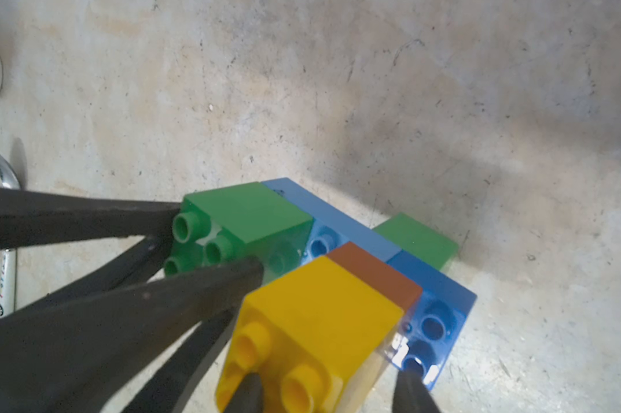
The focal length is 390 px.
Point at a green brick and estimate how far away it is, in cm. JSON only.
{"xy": [235, 222], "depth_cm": 12.5}
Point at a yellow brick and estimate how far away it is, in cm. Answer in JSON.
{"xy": [316, 323], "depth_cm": 8.8}
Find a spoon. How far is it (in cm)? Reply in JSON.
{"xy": [0, 167], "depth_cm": 40.7}
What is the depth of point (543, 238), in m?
0.169
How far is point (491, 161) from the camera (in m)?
0.177
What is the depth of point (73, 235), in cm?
10.4
